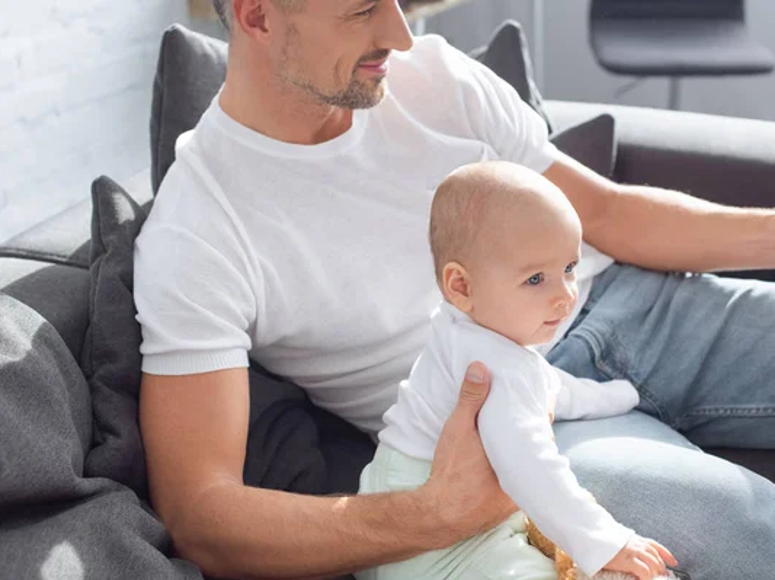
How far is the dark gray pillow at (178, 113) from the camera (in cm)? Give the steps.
Edge pixels: (184, 27), (154, 195)
True span ≈ 26.3 cm
Span in pixels = √((184 − 154)² + (195 − 27)²) = 171 px
Focal length ≈ 1050 px
Distance from the camera = focal length × true span ÷ span in pixels = 1050 × 26.3 ÷ 171 = 161.5 cm
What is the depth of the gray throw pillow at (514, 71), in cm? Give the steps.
Edge pixels: (471, 52), (551, 131)
True span ≈ 19.9 cm
Span in pixels = √((551 − 471)² + (131 − 52)²) = 112 px
Distance from the camera = focal length × true span ÷ span in pixels = 1050 × 19.9 ÷ 112 = 186.6 cm
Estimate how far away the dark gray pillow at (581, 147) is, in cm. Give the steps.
Edge pixels: (551, 141), (616, 141)
True span ≈ 11.3 cm
Span in pixels = 616 − 551 = 65 px
Distance from the camera = focal length × true span ÷ span in pixels = 1050 × 11.3 ÷ 65 = 182.5 cm
